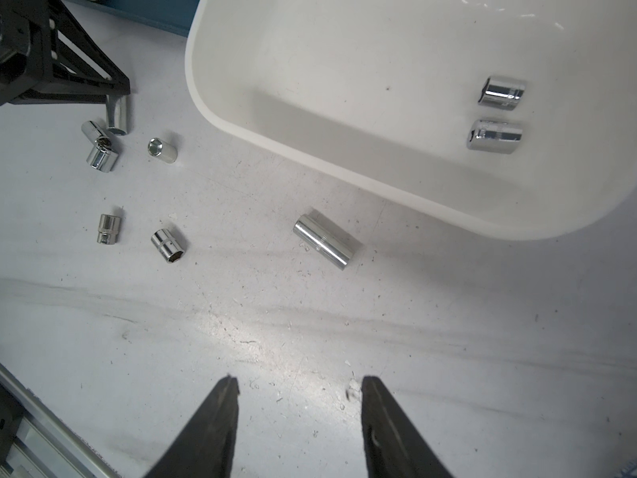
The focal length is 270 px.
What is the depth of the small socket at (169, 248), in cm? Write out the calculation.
Real span ≈ 3.0 cm
Edge pixels: (156, 231), (177, 259)
Apparent span = √((177 - 156)² + (259 - 231)²) = 35 px
Depth = focal length × real span / apparent span = 270 × 3.0 / 35 = 23.1 cm
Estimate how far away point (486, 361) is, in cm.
18.0
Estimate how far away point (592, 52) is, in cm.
17.0
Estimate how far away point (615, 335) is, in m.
0.165
